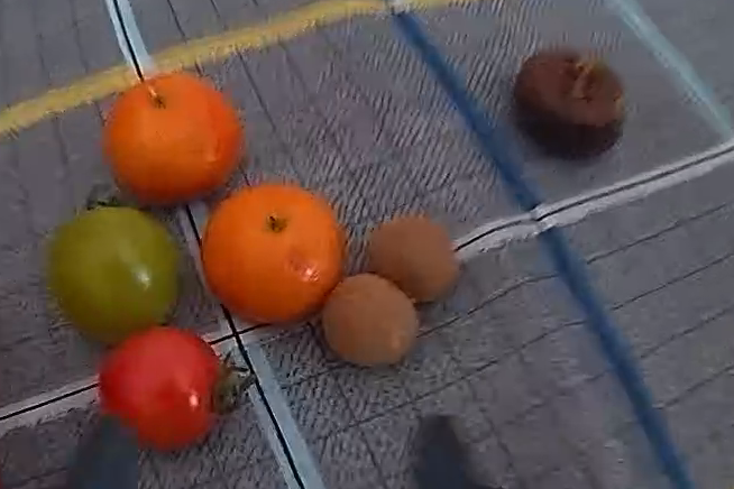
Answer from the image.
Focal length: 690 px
Q1. Could you tell me the width of the green fruit near [110, 260]? (Unit: metres) Use a full sentence.
A1. Side to side, the width of the green fruit near [110, 260] is about 0.036 meters.

Q2. Estimate depth: the green fruit near [110, 260]. (Unit: metres) Use a full sentence.
A2. Along the camera's viewing axis, the green fruit near [110, 260] is 0.173 meters out.

Q3. Depth reading at the red tomato near [166, 383]? (Unit: metres) Use a full sentence.
A3. The distance from the camera to the red tomato near [166, 383] comes out to 0.163 meters.

